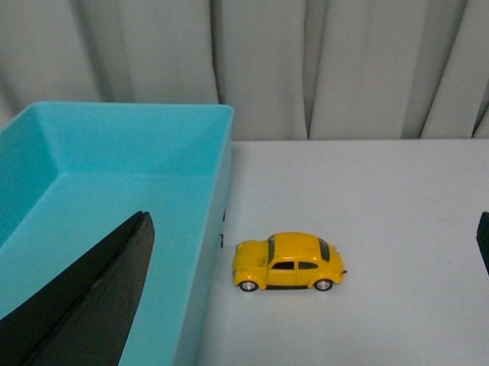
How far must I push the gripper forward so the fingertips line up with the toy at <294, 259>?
17.2 centimetres.
